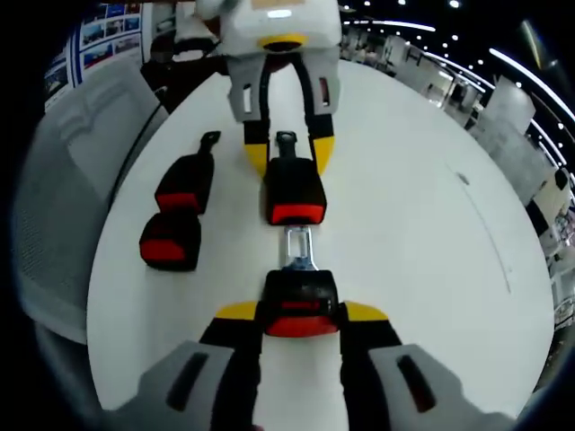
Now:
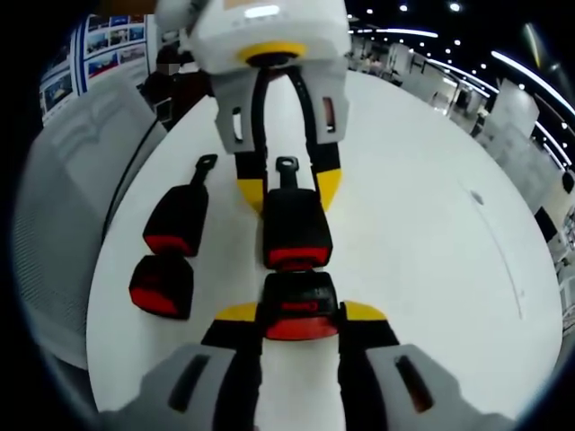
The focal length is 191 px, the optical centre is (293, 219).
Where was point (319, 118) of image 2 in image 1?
[316, 94]
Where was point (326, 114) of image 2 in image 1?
[322, 91]
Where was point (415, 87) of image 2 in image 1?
[410, 79]
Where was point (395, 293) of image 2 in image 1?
[387, 250]
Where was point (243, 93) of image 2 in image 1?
[253, 73]
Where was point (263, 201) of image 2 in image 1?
[266, 166]
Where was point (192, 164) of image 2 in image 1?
[197, 140]
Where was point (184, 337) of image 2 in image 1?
[190, 290]
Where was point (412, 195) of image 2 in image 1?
[401, 170]
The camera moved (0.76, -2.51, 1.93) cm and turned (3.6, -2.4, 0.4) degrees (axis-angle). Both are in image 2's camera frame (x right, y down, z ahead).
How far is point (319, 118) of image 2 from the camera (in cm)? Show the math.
Same point in image 1: (316, 94)
Lens distortion: too large to triangulate
Depth ≈ 11.3 cm
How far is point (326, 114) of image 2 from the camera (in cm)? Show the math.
Same point in image 1: (322, 91)
Lens distortion: too large to triangulate
Depth ≈ 11.2 cm
